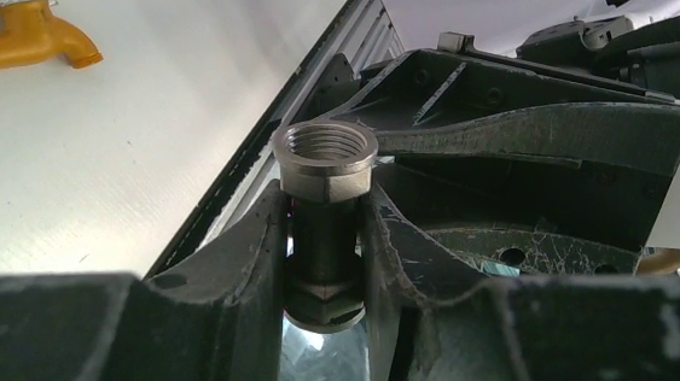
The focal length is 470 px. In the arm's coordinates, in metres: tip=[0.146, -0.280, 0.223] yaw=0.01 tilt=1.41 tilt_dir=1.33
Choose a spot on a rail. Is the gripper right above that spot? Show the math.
Rail: at (294, 105)
Going straight down, the gripper lands at: (9, 251)
Offset right in the image ≈ 0.239 m
Offset up in the image ≈ 0.184 m
Image right, in the arm's axes = (cos(yaw), sin(yaw)) = (cos(0.01), sin(0.01)) = (1.000, 0.010)
Image up, in the arm's axes = (-sin(yaw), cos(yaw)) = (-0.010, 1.000)
Move = offset right · image right + offset up · image up = 0.239 · (1.000, 0.010) + 0.184 · (-0.010, 1.000) = (0.237, 0.186) m
Target = tip + move = (0.146, -0.280) + (0.237, 0.186) = (0.383, -0.094) m
Distance to move = √(0.237² + 0.186²) = 0.301 m
Lined up (within 0.02 m)? 0.301 ≥ 0.02, so no
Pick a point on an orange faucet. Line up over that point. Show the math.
Orange faucet: at (15, 12)
Going straight down, the gripper lands at: (9, 251)
Offset right in the image ≈ -0.038 m
Offset up in the image ≈ 0.129 m
Image right, in the arm's axes = (cos(yaw), sin(yaw)) = (cos(0.01), sin(0.01)) = (1.000, 0.010)
Image up, in the arm's axes = (-sin(yaw), cos(yaw)) = (-0.010, 1.000)
Move = offset right · image right + offset up · image up = -0.038 · (1.000, 0.010) + 0.129 · (-0.010, 1.000) = (-0.039, 0.129) m
Target = tip + move = (0.146, -0.280) + (-0.039, 0.129) = (0.107, -0.151) m
Distance to move = √((-0.039)² + 0.129²) = 0.135 m
Lined up before moving (within 0.02 m)? 0.135 ≥ 0.02, so no
